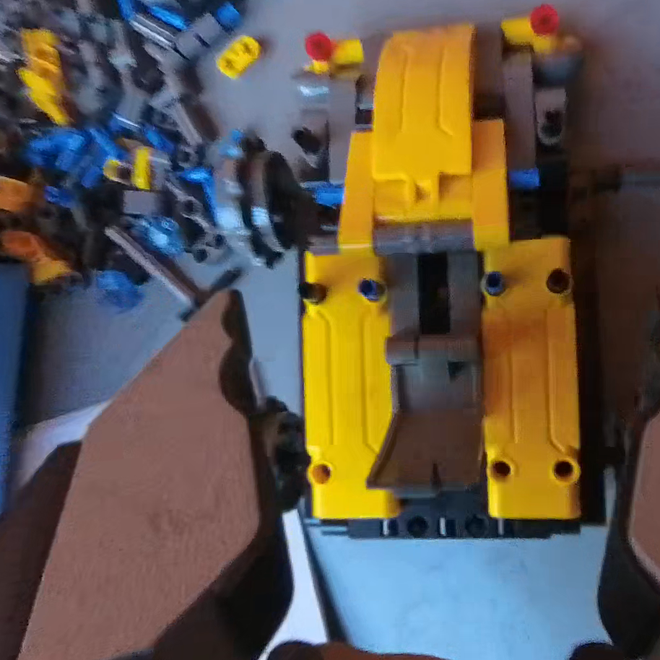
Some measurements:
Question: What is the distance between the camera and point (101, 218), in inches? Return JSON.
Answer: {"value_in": 9.2}

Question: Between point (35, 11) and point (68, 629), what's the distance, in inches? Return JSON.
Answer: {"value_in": 9.1}

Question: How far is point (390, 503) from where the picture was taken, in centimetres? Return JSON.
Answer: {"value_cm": 15.4}

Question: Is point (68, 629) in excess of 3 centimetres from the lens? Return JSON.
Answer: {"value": true}

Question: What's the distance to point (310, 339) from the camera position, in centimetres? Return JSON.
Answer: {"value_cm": 16.2}

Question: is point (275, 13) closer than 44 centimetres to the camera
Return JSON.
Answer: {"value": true}

